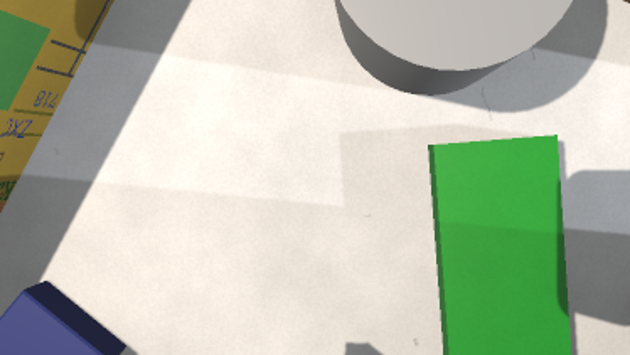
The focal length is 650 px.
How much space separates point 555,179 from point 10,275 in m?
0.16

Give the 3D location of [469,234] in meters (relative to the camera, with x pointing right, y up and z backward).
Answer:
(0.042, -0.016, -0.175)

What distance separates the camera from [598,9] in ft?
0.61

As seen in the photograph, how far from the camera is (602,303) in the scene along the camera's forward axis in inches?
7.45

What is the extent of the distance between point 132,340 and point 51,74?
0.08 metres

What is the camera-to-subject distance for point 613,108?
187 mm

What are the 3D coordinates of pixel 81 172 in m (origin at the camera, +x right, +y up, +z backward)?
(-0.068, 0.001, -0.200)

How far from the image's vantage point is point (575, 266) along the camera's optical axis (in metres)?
0.19

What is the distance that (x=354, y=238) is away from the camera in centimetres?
19.4

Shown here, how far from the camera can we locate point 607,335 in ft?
0.62

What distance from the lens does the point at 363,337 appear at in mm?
195

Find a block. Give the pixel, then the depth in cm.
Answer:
(504, 312), 17.5 cm

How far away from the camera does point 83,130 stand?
200 millimetres
